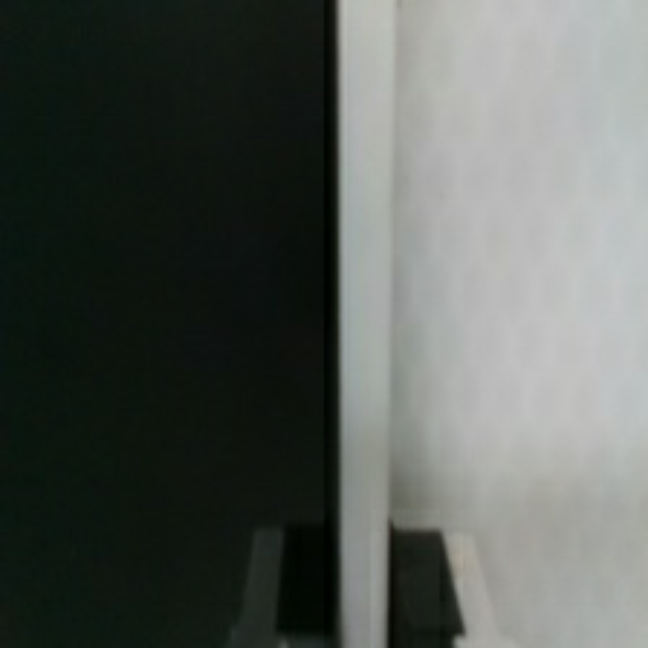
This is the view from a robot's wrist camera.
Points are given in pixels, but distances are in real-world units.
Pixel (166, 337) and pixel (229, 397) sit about two centimetres from each other.
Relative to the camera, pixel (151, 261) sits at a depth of twelve centimetres.
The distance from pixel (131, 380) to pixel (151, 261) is two centimetres.
